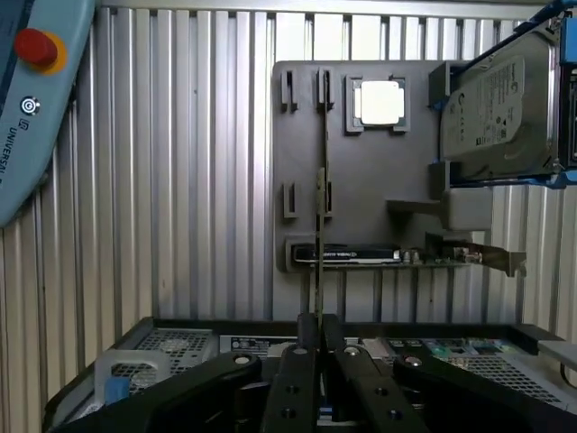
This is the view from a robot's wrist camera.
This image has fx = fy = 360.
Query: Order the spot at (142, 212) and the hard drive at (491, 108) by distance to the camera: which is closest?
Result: The hard drive at (491, 108)
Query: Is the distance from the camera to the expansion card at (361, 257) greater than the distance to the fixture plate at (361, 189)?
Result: No
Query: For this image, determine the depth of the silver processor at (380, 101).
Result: 13.7 inches
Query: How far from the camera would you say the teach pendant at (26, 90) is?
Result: 12.4 inches
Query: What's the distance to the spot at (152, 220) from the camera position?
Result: 14.5 inches
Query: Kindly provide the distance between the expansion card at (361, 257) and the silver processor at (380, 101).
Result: 6.3 inches
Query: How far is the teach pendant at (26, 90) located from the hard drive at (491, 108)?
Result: 15.7 inches
